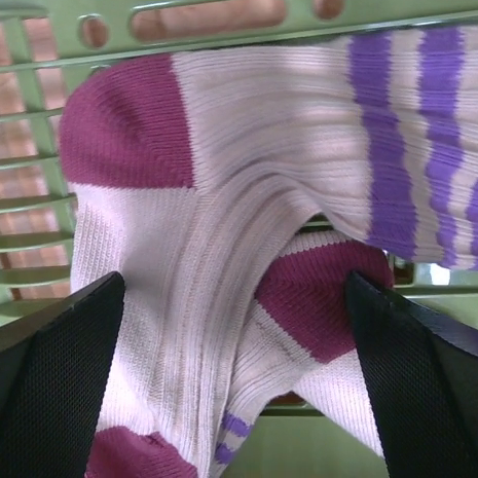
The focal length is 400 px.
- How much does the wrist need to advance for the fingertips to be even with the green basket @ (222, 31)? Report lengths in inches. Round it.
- Looks like 2 inches.
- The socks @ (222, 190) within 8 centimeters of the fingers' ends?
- Yes
